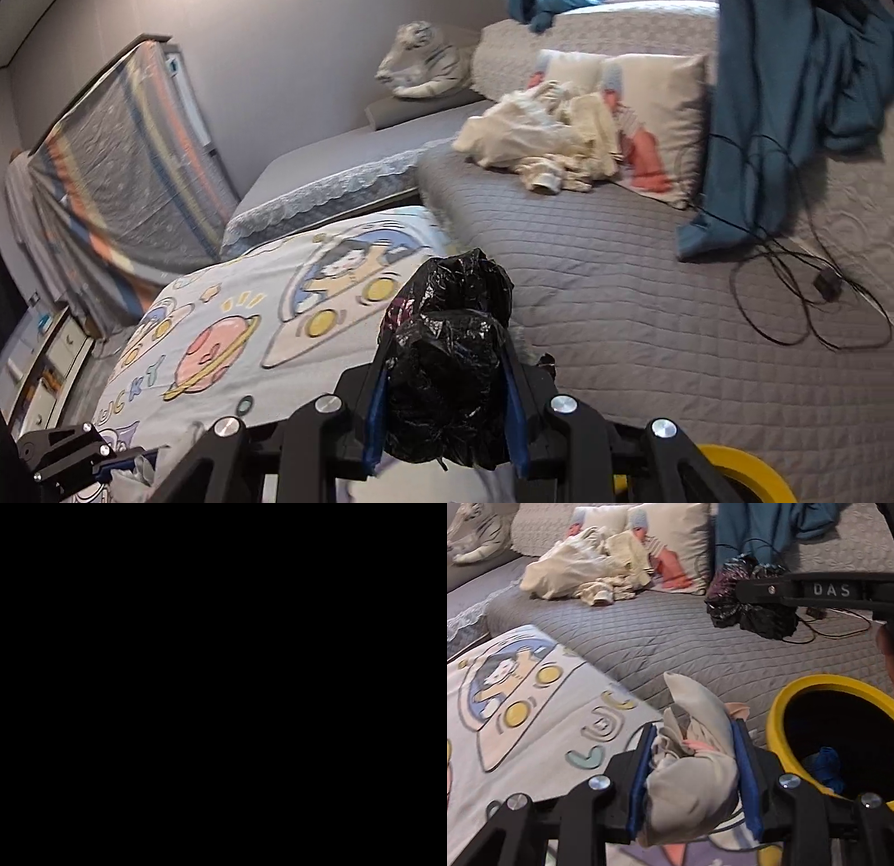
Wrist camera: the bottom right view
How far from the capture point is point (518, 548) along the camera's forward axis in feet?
5.488

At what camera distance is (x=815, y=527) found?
72.3 centimetres

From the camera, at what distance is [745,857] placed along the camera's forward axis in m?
0.209

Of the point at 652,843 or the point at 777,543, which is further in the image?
the point at 777,543

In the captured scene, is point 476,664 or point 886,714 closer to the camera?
point 886,714

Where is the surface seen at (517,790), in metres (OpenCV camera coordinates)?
(-0.180, 0.126, 0.272)

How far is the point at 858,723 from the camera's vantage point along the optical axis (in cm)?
41.5

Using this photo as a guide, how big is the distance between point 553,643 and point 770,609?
0.452 m

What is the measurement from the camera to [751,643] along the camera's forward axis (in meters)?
0.690

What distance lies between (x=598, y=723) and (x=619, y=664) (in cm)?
35.8

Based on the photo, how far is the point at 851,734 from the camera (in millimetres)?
427

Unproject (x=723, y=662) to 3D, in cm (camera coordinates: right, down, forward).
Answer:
(12.0, -5.0, 62.3)

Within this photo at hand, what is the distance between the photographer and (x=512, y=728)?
0.338 meters

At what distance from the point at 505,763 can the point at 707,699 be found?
300 millimetres

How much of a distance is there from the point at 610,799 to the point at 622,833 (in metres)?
0.013

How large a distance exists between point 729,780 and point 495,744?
347 mm

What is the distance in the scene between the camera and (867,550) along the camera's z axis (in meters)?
0.685

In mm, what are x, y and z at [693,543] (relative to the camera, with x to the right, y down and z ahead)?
(75, -504, 898)

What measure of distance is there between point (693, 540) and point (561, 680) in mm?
745

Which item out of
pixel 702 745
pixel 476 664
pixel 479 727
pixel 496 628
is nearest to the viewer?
pixel 702 745

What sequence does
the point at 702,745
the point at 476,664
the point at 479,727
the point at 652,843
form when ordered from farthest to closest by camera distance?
the point at 476,664, the point at 479,727, the point at 702,745, the point at 652,843

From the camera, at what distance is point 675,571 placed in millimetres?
941
